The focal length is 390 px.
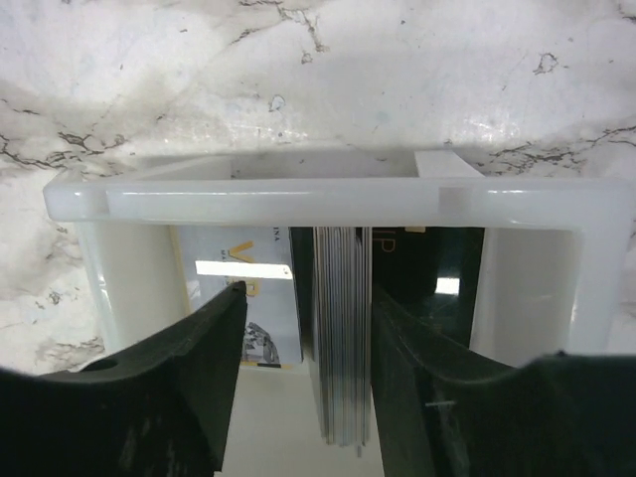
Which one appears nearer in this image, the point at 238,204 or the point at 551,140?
the point at 238,204

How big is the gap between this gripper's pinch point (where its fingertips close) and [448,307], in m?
0.060

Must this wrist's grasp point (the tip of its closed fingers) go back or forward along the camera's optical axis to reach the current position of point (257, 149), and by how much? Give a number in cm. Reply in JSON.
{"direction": "forward", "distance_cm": 2.1}

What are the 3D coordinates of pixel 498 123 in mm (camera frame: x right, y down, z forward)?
(68, -45, 149)

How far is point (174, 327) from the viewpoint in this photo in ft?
0.331

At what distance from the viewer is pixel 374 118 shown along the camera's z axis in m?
0.157

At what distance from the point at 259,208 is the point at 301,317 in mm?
81

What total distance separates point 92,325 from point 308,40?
0.623ft

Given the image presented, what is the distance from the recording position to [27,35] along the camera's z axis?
0.577 ft

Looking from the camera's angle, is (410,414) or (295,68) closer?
(410,414)

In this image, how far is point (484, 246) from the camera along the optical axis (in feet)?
0.496

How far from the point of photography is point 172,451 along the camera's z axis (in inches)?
2.90

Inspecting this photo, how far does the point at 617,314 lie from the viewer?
0.161 metres

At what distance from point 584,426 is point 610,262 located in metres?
0.078

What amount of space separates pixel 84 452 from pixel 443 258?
13.1 cm

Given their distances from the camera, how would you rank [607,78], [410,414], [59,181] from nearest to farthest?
1. [410,414]
2. [607,78]
3. [59,181]

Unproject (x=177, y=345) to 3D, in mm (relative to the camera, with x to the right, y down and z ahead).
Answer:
(-33, 24, 89)

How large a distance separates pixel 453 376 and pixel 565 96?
128 mm

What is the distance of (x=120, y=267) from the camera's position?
144mm

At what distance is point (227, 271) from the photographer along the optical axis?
0.543 feet

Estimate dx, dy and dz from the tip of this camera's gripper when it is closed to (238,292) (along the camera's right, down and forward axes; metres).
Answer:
(-0.023, -0.002, -0.014)

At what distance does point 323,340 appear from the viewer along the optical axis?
5.28 inches

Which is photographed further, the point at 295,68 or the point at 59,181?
the point at 59,181

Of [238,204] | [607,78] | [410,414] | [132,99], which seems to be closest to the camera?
[410,414]

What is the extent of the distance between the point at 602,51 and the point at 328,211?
0.408ft

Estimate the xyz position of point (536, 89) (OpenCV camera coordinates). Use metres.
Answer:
(0.080, -0.056, 0.143)

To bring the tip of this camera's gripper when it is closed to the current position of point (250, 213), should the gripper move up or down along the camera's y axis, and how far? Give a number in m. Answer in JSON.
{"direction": "up", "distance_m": 0.026}
